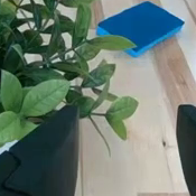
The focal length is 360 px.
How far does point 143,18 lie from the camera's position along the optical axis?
17.97 inches

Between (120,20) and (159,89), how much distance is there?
0.113 meters

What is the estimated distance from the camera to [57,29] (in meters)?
0.222

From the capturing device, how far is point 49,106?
0.184m

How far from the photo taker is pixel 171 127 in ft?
1.125

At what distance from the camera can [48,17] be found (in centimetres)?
22.8

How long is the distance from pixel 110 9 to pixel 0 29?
0.298m

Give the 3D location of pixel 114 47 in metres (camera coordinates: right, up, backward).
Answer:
(0.010, 0.031, -0.218)

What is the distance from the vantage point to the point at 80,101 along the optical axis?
24.3 cm

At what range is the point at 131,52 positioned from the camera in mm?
414

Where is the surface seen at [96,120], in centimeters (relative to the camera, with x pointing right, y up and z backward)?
(-0.1, -2.0, -33.7)

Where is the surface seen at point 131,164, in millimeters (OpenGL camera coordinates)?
(28, -54, -307)

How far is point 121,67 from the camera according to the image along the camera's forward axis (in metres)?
0.397

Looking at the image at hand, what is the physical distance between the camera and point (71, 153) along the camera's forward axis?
89 millimetres

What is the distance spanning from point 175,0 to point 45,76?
0.382 m

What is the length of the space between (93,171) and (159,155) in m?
0.061
